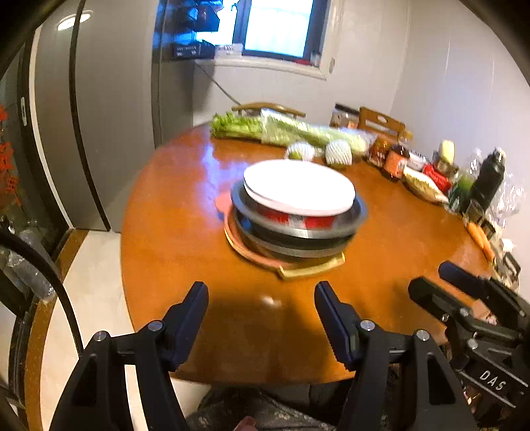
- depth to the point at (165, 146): 0.420 meters
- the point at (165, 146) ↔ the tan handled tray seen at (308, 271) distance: 0.434 meters
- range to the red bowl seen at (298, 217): 0.163 meters
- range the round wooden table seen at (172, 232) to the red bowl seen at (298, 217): 0.157 meters
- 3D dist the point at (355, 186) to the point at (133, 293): 0.427 meters
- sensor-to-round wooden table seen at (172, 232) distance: 0.233 meters
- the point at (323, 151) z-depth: 0.460 meters
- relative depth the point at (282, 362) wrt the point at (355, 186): -0.248 meters
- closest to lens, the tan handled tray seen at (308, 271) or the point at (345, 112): The tan handled tray seen at (308, 271)
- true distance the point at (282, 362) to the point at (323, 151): 0.461 meters
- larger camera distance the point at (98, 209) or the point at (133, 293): The point at (98, 209)
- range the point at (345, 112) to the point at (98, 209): 1.394 meters
